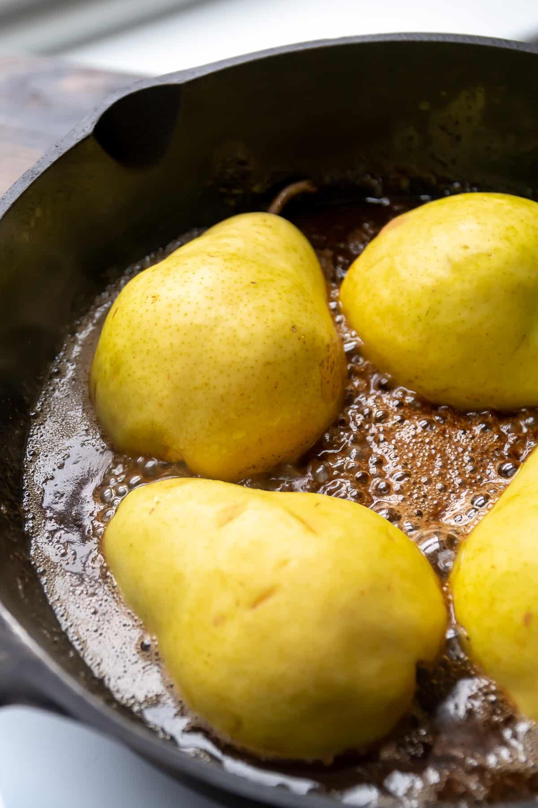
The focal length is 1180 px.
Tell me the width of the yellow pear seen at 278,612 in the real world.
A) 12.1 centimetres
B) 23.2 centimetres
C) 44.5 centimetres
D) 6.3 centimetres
D) 6.3 centimetres
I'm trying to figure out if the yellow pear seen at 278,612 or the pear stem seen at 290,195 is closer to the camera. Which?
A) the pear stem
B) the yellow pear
B) the yellow pear
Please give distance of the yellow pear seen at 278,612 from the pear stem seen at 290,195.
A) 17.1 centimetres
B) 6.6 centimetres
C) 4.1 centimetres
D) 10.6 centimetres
A) 17.1 centimetres
